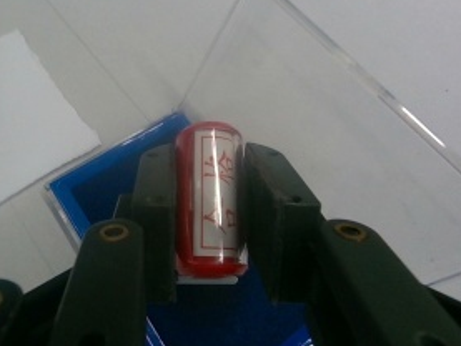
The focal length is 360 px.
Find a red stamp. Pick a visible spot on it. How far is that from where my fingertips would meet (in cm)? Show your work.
Where the fingertips would meet: pixel (206, 175), depth ~ 11.2 cm
Red stamp: pixel (208, 197), depth ~ 9.1 cm
Ahead = object depth - fingertip depth = 9.1 - 11.2 = -2.1 cm
Right of the fingertips ~ -0.1 cm
Down from the fingertips ~ 0.4 cm
Straight-line distance = sqrt(ahead**2 + right**2 + down**2) = sqrt((-2.1)**2 + (-0.1)**2 + 0.4**2) = 2.1 cm
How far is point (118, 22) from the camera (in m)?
0.258
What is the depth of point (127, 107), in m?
0.226
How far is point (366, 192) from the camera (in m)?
0.210
